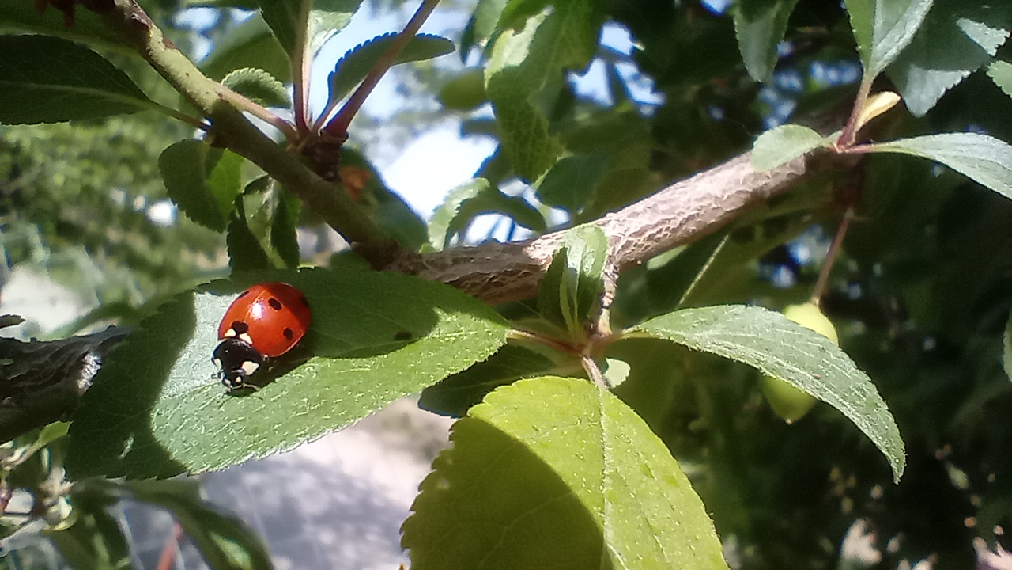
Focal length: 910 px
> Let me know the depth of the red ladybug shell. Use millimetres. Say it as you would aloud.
fifty-three millimetres
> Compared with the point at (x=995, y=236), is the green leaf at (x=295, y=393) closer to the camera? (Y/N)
Y
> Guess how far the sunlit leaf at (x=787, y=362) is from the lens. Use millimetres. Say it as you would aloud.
fifty-two millimetres
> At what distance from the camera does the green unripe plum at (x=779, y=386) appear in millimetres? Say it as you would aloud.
seventy-four millimetres
